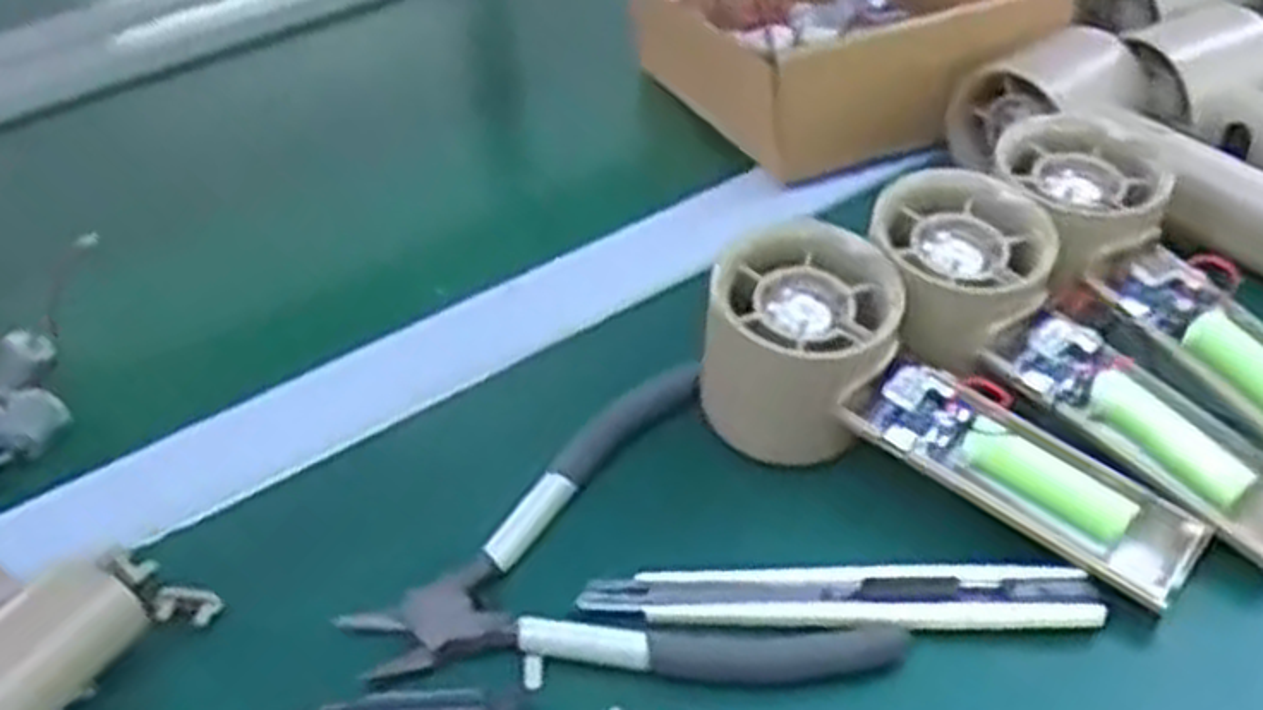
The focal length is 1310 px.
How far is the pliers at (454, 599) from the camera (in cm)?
39.4
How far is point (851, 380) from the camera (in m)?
0.373
